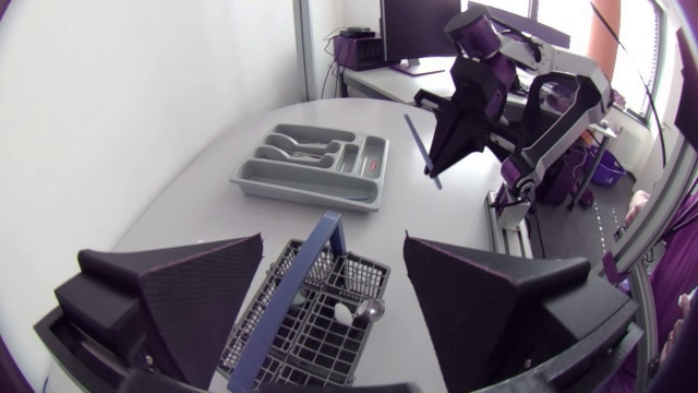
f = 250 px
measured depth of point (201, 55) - 66.8 cm
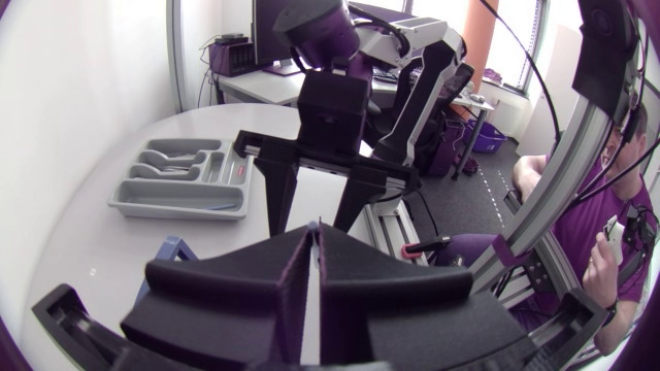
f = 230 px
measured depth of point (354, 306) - 3.8 cm
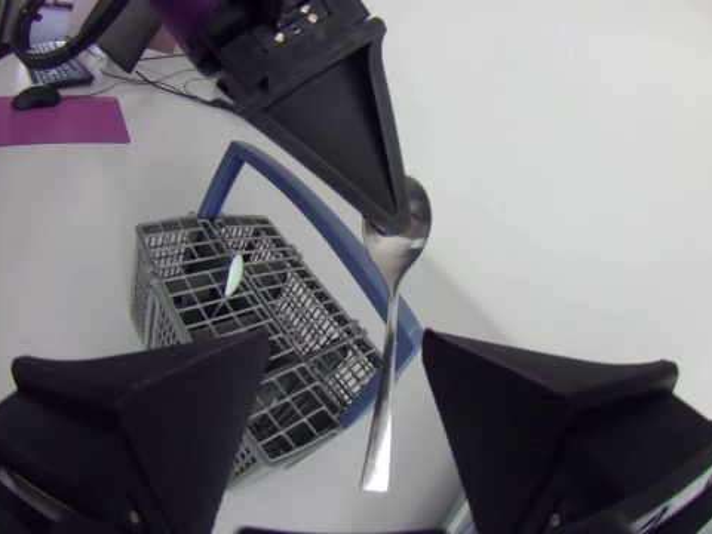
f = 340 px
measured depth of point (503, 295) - 70.4 cm
